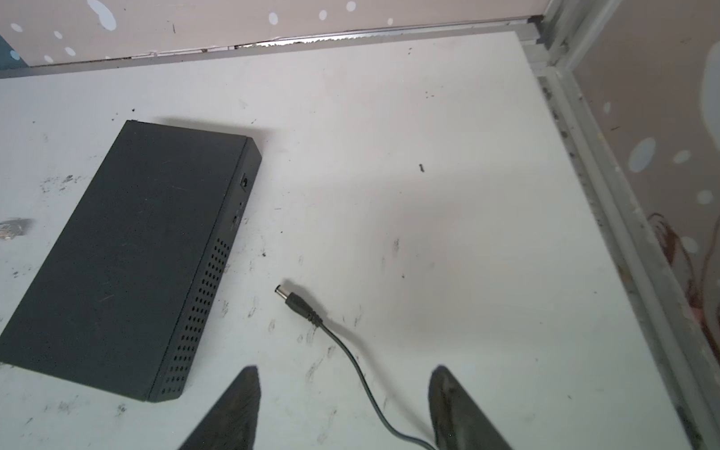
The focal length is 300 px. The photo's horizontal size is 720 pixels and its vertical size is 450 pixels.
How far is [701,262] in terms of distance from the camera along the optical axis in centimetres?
22.4

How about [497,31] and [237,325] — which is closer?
[237,325]

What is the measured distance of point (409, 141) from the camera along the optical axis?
238mm

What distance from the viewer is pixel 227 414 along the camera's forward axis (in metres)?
0.07

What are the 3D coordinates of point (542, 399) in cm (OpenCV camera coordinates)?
(10.0, 8.9, 17.5)

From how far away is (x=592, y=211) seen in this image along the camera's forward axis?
21.5 cm

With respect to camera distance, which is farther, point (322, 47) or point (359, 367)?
point (322, 47)

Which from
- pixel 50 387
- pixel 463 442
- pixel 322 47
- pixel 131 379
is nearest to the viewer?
pixel 463 442

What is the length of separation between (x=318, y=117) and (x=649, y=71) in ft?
0.88

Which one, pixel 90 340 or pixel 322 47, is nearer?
pixel 90 340

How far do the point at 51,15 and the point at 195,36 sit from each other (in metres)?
0.13

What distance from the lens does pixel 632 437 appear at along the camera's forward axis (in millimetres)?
168

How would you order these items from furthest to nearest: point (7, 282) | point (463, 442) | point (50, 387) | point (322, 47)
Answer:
1. point (322, 47)
2. point (7, 282)
3. point (50, 387)
4. point (463, 442)

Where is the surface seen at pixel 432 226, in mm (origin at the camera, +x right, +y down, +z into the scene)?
(50, 1, 212)

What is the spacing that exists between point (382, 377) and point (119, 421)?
153 millimetres

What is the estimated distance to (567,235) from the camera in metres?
0.21

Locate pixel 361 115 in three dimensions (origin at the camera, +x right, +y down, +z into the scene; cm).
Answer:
(0.1, -8.7, 24.8)

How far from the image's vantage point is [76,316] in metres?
0.17

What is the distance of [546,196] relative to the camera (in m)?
0.22

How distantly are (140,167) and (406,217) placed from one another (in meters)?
0.19

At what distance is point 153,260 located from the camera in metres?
0.18

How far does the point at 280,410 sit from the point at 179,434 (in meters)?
0.06
